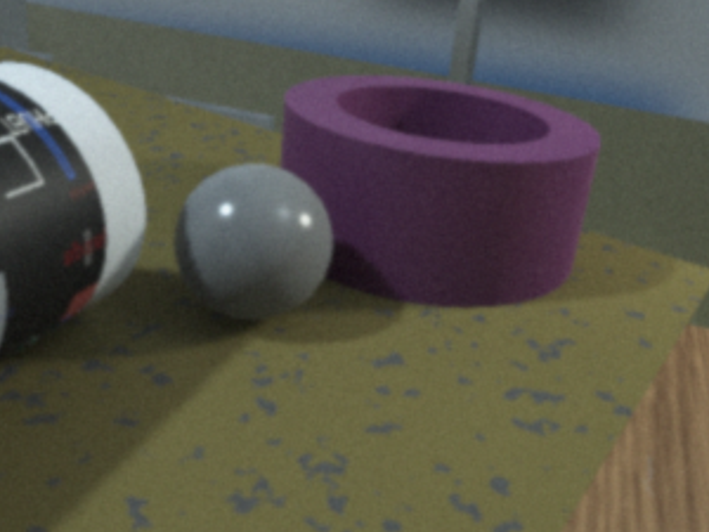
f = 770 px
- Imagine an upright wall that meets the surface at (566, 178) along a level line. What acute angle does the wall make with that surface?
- approximately 0 deg
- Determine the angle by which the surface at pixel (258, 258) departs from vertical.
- approximately 12 deg
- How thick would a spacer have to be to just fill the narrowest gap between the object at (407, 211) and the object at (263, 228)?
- approximately 1 centimetre
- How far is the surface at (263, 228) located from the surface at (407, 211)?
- approximately 5 centimetres
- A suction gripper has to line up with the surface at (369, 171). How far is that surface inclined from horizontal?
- approximately 90 deg
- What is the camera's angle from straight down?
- approximately 65 deg
